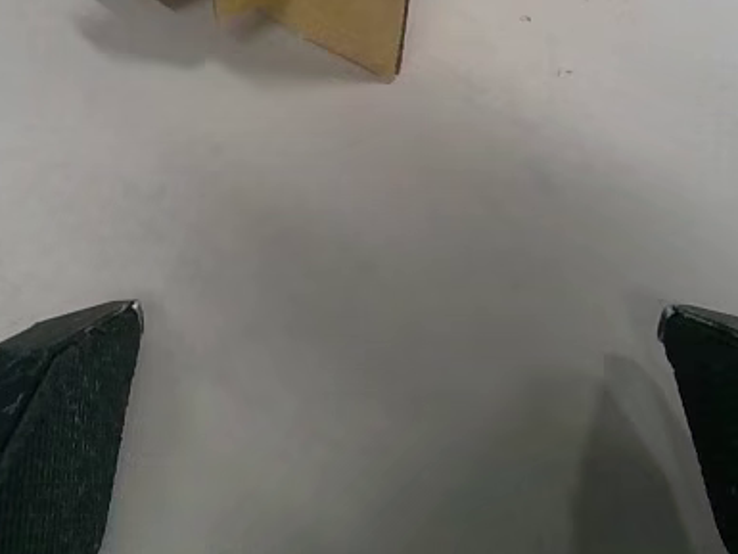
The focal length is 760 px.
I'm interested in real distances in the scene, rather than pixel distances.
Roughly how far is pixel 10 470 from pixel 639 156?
123 mm

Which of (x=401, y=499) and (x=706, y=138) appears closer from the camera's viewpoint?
(x=401, y=499)

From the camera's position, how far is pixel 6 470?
6.1cm

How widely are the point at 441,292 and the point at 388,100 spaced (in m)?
0.049

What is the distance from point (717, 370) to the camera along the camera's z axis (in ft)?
0.290

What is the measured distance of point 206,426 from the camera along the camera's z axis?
9.8 centimetres

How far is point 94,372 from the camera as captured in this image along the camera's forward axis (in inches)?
3.26

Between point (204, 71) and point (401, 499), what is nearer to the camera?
point (401, 499)

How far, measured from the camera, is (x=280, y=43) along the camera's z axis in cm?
16.0

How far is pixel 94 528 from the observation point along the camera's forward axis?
0.267 ft

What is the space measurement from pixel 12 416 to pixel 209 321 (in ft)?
0.150

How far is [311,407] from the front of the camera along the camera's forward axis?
0.102 m

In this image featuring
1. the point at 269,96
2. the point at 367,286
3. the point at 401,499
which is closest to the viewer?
the point at 401,499

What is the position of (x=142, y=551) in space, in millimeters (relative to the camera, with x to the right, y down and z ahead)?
(-27, 32, 88)

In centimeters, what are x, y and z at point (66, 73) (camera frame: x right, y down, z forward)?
(-6.0, -4.0, 14.5)

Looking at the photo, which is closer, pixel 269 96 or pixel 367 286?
pixel 367 286

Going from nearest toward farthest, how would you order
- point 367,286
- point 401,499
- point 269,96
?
1. point 401,499
2. point 367,286
3. point 269,96

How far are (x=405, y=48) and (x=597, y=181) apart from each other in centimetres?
5.1

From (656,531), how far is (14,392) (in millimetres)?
77

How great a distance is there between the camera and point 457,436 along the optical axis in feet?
0.333

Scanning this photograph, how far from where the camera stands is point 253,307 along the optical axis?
0.112 m

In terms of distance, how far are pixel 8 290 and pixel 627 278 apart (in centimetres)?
9.6

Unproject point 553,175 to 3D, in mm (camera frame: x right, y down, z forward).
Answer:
(33, -18, 139)
